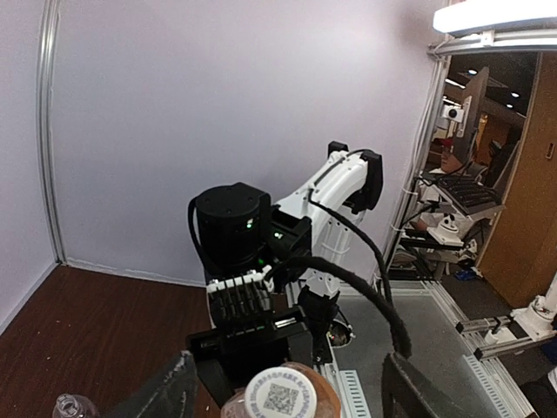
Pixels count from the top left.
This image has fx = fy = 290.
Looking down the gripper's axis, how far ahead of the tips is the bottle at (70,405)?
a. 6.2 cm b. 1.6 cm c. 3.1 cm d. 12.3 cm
a.
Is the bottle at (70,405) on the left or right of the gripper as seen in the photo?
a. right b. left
b.
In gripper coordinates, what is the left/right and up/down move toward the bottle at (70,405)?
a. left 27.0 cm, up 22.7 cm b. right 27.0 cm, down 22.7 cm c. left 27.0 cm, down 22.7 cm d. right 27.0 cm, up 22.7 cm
c.
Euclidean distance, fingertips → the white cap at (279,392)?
1.3 cm
